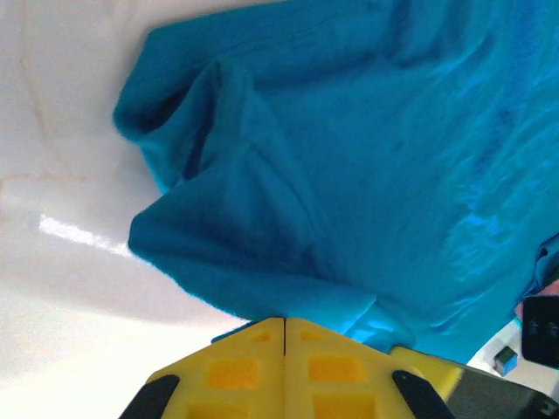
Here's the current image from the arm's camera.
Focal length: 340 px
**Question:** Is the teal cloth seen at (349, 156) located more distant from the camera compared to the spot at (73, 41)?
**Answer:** Yes

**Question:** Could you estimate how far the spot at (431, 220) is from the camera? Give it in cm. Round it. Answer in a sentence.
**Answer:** The spot at (431, 220) lies at roughly 29 cm from the camera.

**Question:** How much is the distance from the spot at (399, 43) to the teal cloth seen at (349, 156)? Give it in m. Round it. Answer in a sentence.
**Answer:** In the real scene, the spot at (399, 43) and the teal cloth seen at (349, 156) are separated by 0.07 m, point to point.

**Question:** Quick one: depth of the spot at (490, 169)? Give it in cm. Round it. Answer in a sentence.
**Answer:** Looking through the camera, the spot at (490, 169) is about 30 cm away.

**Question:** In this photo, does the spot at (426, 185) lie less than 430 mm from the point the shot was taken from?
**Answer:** Yes

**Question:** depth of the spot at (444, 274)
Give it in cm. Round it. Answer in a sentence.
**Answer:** From the viewpoint of this photo, the spot at (444, 274) is 36 cm away.

